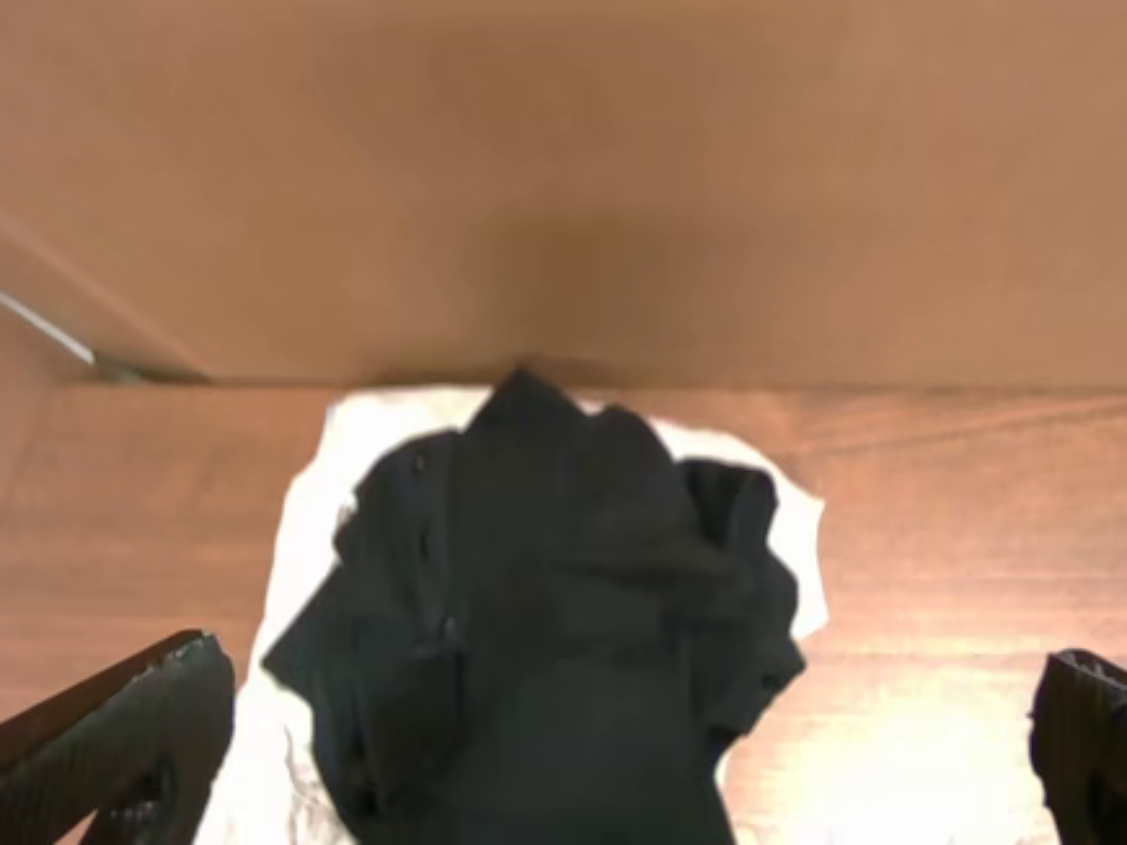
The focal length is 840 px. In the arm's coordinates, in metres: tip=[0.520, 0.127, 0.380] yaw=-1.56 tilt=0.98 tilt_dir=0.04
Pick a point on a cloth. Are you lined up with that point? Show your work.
Cloth: pixel (270, 802)
Where the gripper would land if lowered vertically: (655, 810)
Gap right in the picture ~ -0.164 m
Gap up in the picture ~ 0.003 m
Picture right, in the arm's axes = (cos(yaw), sin(yaw)) = (cos(-1.56), sin(-1.56)) = (0.011, -1.000)
Picture up, in the arm's axes = (-sin(yaw), cos(yaw)) = (1.000, 0.011)
Move = gap right * picture right + gap up * picture up = -0.164 * (0.011, -1.000) + 0.003 * (1.000, 0.011) = (0.001, 0.164) m
Goal = tip + move = (0.520, 0.127) + (0.001, 0.164) = (0.521, 0.291) m
Distance to move = sqrt(0.001**2 + 0.164**2) = 0.164 m
Lined up (within 0.02 m)? 0.164 >= 0.02, so no
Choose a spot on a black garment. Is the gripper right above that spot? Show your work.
Black garment: pixel (536, 652)
Where the gripper would land if lowered vertically: (655, 810)
Gap right in the picture ~ -0.048 m
Gap up in the picture ~ 0.057 m
Picture right, in the arm's axes = (cos(yaw), sin(yaw)) = (cos(-1.56), sin(-1.56)) = (0.011, -1.000)
Picture up, in the arm's axes = (-sin(yaw), cos(yaw)) = (1.000, 0.011)
Move = gap right * picture right + gap up * picture up = -0.048 * (0.011, -1.000) + 0.057 * (1.000, 0.011) = (0.056, 0.049) m
Goal = tip + move = (0.520, 0.127) + (0.056, 0.049) = (0.576, 0.176) m
Distance to move = sqrt(0.056**2 + 0.049**2) = 0.074 m
Lined up (within 0.02 m)? 0.074 >= 0.02, so no
